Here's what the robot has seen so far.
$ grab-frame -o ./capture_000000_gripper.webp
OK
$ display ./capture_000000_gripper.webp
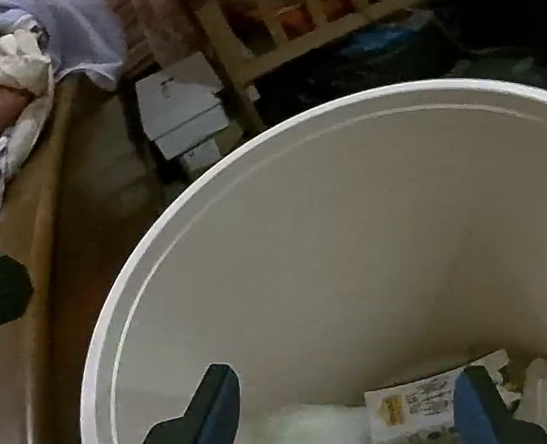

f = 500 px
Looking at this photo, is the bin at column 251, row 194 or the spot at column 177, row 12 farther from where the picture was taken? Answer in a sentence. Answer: That would be the spot at column 177, row 12.
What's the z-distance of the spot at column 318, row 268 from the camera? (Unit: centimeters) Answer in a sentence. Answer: I'd estimate 31.6 cm.
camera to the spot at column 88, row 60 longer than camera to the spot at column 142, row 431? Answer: yes
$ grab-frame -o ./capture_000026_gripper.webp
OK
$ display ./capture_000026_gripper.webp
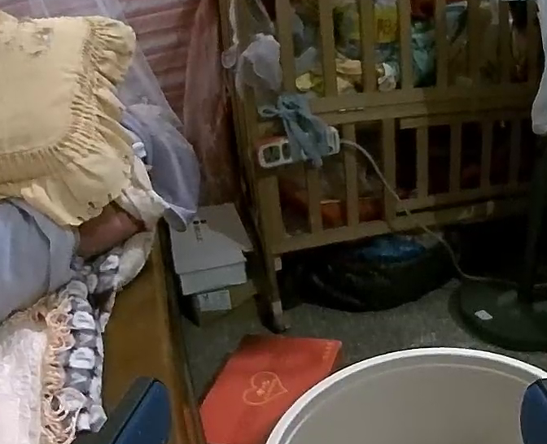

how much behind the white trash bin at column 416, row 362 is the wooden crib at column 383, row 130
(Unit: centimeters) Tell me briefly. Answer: Something like 68.2 cm.
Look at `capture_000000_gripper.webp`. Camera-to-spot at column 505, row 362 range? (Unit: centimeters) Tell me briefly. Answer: Approximately 34.5 cm.
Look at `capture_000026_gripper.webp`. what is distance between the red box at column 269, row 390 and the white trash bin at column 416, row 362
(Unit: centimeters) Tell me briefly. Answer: Best guess: 52.7 cm.
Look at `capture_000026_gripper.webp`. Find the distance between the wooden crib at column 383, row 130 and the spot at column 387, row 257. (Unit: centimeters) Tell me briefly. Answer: About 30.7 cm.
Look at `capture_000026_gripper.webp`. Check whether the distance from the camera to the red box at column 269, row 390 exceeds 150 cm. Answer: no
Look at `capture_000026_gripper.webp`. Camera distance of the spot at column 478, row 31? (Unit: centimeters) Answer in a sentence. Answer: The depth is 104.1 cm.
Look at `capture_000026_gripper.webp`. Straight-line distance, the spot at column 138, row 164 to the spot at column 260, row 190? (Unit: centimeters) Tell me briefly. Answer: 41.4 cm or so.
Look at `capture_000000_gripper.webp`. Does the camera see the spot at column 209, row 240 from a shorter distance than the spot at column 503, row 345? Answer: yes
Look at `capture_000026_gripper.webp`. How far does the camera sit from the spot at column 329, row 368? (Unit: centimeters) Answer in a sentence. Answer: It's about 91.3 cm away.
